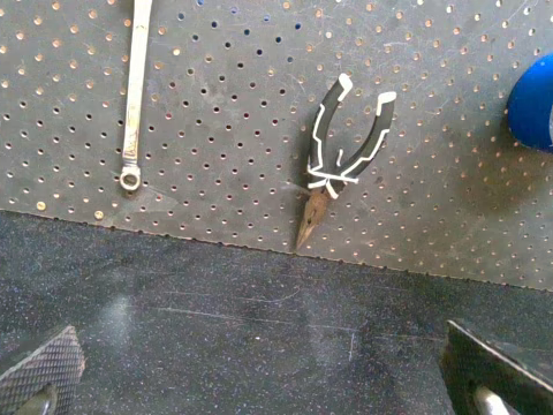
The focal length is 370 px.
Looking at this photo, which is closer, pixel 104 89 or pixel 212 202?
pixel 104 89

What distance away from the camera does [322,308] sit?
33.4 centimetres

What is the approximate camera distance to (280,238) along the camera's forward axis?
384 millimetres

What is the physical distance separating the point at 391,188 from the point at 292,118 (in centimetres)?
12.2

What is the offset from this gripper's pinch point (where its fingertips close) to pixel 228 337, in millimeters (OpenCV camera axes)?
(-30, 63, 186)

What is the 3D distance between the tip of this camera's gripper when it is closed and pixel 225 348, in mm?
192

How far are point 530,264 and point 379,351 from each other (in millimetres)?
244

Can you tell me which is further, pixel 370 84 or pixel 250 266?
pixel 250 266

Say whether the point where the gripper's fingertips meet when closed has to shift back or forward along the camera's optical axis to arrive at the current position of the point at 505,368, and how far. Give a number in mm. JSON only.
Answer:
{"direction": "back", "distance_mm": 22}

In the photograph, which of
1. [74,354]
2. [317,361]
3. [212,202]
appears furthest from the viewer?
[212,202]

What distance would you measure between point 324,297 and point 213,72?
0.22 meters

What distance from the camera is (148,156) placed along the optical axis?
0.33 m

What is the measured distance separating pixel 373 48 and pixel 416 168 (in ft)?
0.39

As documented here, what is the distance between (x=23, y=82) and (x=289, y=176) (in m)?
0.24

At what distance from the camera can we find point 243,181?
1.150 ft

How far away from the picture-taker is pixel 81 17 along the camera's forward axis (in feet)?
0.89

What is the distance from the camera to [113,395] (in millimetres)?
221

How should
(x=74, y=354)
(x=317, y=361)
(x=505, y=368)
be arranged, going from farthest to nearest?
(x=317, y=361), (x=74, y=354), (x=505, y=368)

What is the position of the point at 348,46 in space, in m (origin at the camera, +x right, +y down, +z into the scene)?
(0.058, -0.130, 0.307)

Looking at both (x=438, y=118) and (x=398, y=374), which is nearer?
(x=398, y=374)

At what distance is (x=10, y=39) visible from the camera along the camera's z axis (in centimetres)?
27.1

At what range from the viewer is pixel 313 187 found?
13.03 inches

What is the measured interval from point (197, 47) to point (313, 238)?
21.0 cm

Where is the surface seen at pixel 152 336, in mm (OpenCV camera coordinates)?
(-90, 93, 265)

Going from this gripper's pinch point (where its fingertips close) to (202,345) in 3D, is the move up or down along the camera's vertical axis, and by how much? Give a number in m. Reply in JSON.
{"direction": "down", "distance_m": 0.065}

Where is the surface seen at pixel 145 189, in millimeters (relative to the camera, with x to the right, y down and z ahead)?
(-122, -17, 341)

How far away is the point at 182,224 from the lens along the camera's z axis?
36.2 cm
